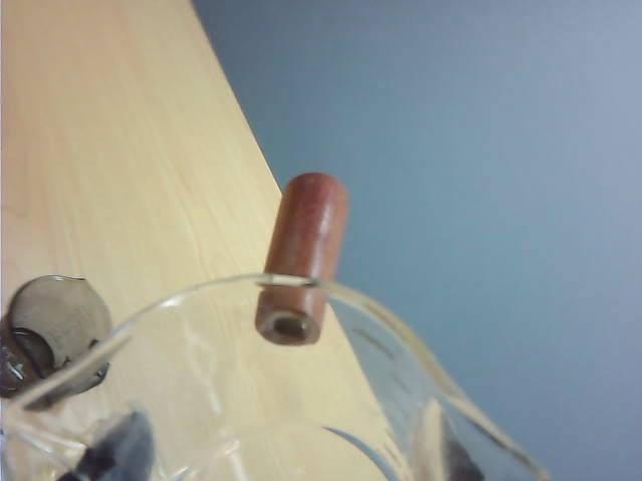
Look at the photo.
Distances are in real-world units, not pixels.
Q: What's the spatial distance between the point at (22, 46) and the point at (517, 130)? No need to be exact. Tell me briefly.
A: Straight line: 52 centimetres.
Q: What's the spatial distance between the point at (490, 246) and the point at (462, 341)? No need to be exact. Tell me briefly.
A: Straight line: 12 centimetres.
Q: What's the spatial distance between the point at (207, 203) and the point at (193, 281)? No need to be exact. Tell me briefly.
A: Straight line: 12 centimetres.
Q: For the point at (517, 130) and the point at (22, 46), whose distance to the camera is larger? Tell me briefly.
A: the point at (517, 130)
